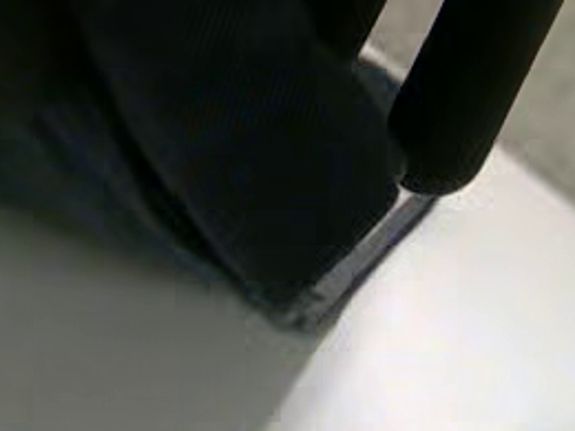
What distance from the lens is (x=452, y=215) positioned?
449 mm

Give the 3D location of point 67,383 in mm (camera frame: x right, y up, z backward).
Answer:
(-53, -40, -207)

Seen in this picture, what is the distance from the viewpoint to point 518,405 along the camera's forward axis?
1.101ft

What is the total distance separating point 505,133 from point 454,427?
353 mm

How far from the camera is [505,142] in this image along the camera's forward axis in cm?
61.5

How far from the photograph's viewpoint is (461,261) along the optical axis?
0.409 meters

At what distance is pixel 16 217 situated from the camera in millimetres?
240

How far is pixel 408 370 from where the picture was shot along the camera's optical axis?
0.307 metres

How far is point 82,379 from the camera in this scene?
21.1 centimetres

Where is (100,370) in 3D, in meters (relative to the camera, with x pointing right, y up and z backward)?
(-0.047, -0.039, -0.217)

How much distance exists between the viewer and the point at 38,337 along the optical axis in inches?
8.37

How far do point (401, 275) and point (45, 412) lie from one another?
0.632 ft

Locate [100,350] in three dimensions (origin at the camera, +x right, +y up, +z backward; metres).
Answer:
(-0.048, -0.035, -0.223)

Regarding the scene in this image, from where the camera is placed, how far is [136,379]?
223 millimetres

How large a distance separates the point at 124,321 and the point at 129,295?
0.037 feet
